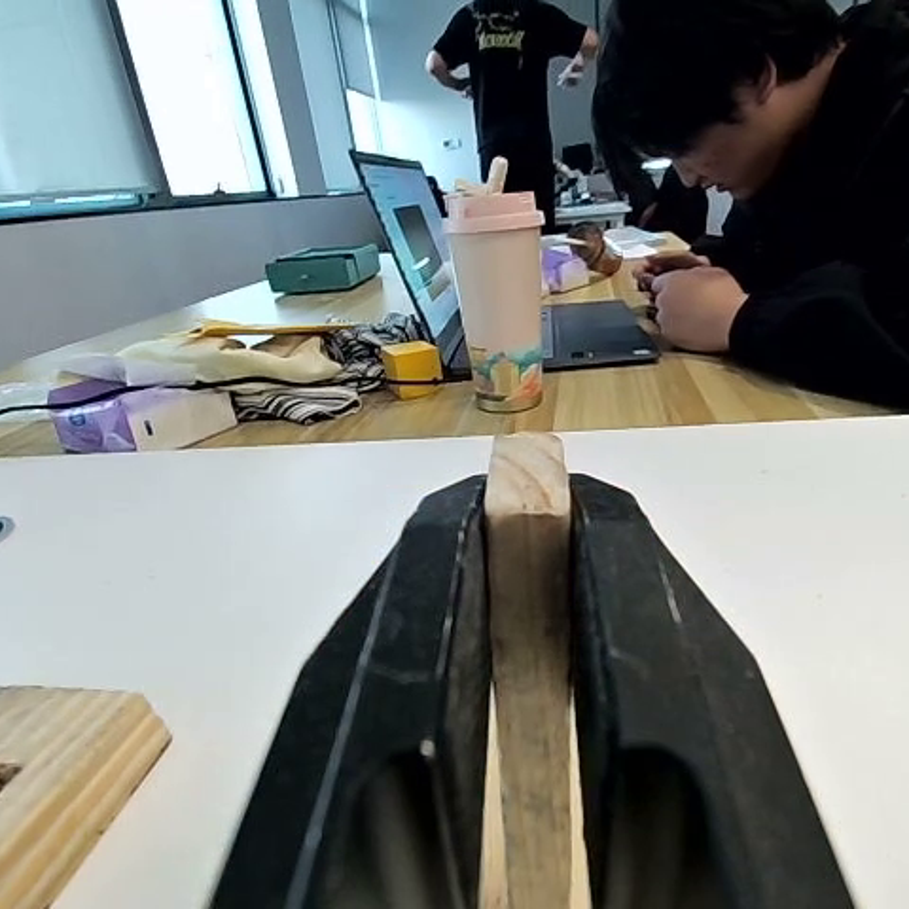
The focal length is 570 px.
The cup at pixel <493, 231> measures 6.8 cm across.
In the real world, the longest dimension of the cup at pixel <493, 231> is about 17.5 cm.
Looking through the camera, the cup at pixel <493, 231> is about 45.4 cm away.
